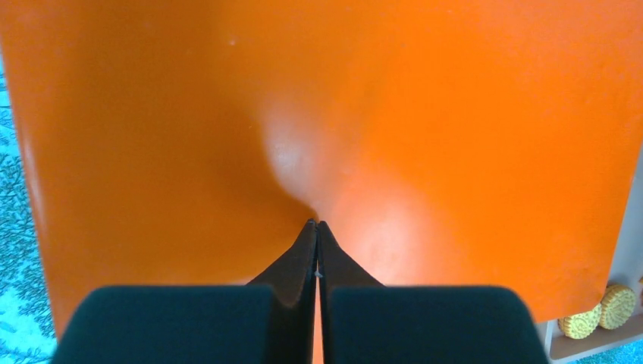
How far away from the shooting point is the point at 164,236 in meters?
0.136

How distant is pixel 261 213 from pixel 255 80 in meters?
0.056

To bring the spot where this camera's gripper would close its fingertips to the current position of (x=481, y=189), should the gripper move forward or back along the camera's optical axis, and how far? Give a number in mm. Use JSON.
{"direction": "forward", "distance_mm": 27}

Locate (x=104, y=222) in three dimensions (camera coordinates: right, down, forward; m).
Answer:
(-0.088, 0.015, 0.129)

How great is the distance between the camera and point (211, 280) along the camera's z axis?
14.6 cm

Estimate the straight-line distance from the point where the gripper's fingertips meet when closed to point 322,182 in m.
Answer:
0.020

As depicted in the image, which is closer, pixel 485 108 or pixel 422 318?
pixel 422 318

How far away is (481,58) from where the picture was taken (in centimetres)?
15.9

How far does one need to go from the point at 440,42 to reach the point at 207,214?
0.131 m

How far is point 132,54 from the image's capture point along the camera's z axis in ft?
0.392

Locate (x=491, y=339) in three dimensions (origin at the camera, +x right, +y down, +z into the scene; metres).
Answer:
(0.016, 0.015, 0.031)

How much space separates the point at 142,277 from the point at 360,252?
0.326 feet

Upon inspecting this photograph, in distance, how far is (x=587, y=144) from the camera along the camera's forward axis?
0.192 metres

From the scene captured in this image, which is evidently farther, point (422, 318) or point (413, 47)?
point (413, 47)

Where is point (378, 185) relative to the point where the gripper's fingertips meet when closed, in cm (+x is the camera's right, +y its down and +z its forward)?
(2.9, -1.9, 0.9)

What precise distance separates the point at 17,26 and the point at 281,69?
0.298 ft

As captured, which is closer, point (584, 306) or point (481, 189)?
point (481, 189)

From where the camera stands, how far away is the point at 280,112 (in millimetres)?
138

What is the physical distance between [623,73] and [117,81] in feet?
0.853

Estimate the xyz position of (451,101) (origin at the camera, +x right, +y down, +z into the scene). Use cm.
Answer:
(6.3, -4.1, 16.0)

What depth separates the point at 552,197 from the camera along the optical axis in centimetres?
19.3

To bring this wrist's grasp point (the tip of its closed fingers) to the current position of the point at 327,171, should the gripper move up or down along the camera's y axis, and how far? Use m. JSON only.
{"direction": "up", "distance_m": 0.025}

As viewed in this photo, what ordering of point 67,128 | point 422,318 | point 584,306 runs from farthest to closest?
point 584,306 > point 67,128 > point 422,318

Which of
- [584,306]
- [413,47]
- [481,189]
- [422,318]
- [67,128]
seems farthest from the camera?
[584,306]

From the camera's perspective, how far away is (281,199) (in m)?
0.146

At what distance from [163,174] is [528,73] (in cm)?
18.4

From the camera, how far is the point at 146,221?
13.3cm
